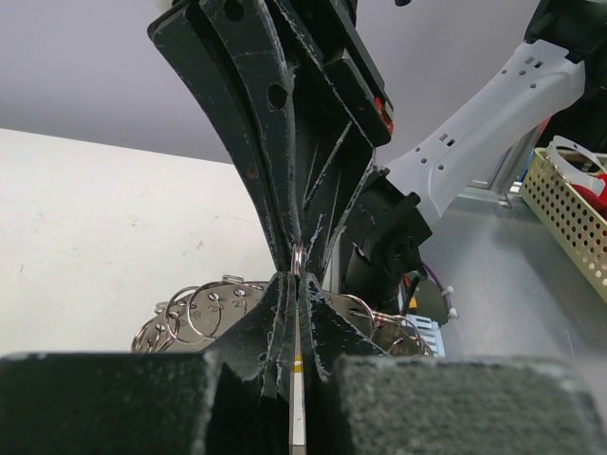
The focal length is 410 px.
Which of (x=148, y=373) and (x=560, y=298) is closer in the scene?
(x=148, y=373)

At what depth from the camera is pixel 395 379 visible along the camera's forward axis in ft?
0.107

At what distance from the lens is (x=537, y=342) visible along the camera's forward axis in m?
0.479

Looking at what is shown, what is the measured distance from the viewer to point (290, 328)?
0.097 meters

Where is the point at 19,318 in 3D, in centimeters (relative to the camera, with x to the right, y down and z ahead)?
(-28.1, 9.0, 40.2)

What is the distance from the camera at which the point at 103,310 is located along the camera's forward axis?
423 millimetres

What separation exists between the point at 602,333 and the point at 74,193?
71.0 cm

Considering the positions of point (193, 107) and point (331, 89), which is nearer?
point (331, 89)

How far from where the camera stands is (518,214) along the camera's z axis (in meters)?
0.687

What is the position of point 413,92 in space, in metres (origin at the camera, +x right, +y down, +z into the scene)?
(0.172, -0.212, 0.647)

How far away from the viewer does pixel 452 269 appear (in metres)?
0.559

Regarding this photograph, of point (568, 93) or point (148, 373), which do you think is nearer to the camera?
point (148, 373)

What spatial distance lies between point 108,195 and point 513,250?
0.588 meters

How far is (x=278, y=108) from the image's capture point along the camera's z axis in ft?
0.527

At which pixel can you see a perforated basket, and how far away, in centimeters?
[601, 256], 55.1 centimeters

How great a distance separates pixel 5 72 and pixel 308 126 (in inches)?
28.43

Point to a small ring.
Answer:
[298,258]

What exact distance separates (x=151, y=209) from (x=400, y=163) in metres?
0.336

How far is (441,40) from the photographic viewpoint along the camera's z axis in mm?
597
